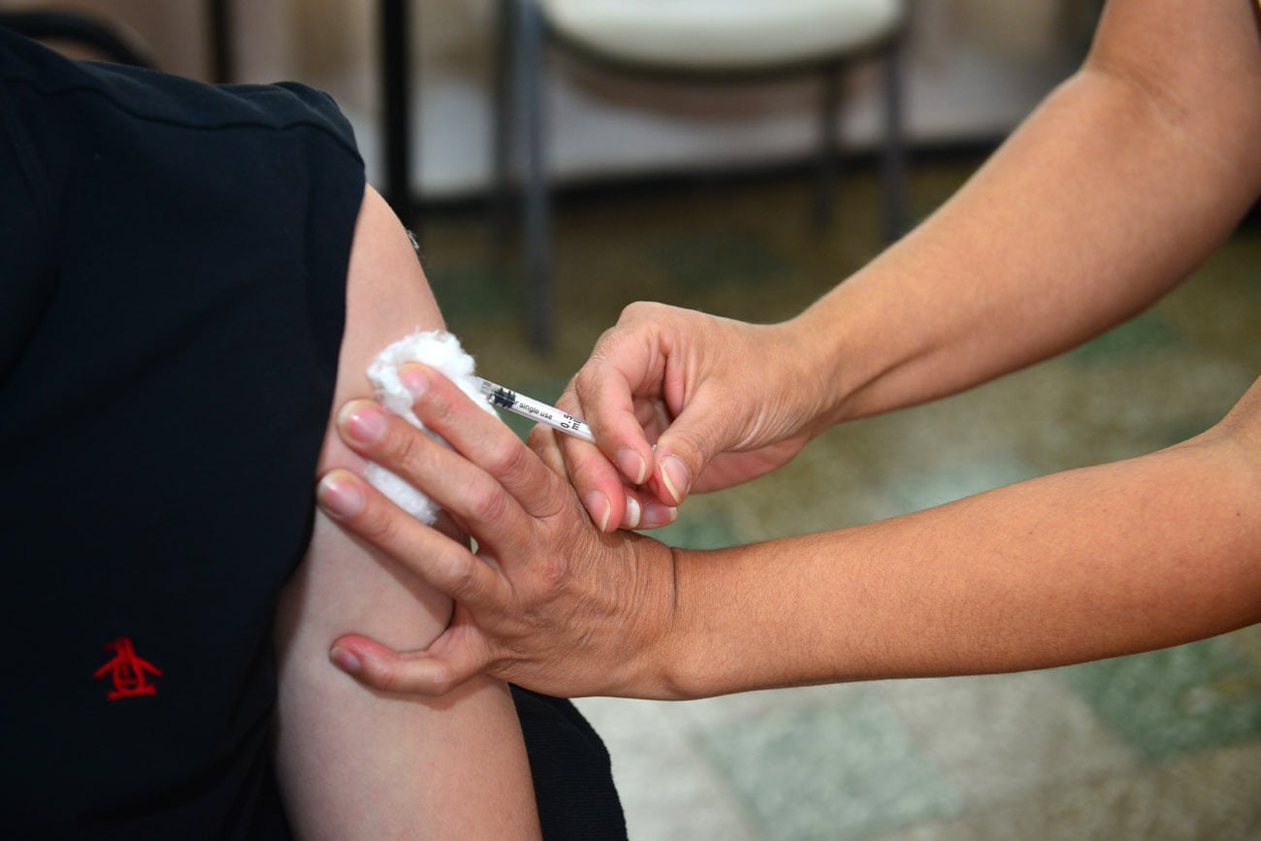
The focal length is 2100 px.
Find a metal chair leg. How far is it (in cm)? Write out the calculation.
Pixel: (893, 149)
Edges: (893, 46), (893, 240)
Apparent span = 240 − 46 = 194 px
Physical span ≈ 19.5 cm
Depth = focal length × physical span ÷ apparent span = 2100 × 19.5 ÷ 194 = 211.1 cm
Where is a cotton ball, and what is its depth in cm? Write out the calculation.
Pixel: (402, 404)
Edges: (399, 504), (432, 331)
Apparent span = √((432 − 399)² + (504 − 331)²) = 176 px
Physical span ≈ 7.0 cm
Depth = focal length × physical span ÷ apparent span = 2100 × 7.0 ÷ 176 = 83.5 cm
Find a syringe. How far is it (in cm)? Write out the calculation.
Pixel: (534, 410)
Edges: (474, 378), (594, 436)
Apparent span = √((594 − 474)² + (436 − 378)²) = 133 px
Physical span ≈ 5.8 cm
Depth = focal length × physical span ÷ apparent span = 2100 × 5.8 ÷ 133 = 91.6 cm
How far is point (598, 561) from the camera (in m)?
0.901
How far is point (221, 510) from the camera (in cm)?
76.7
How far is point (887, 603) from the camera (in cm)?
89.9
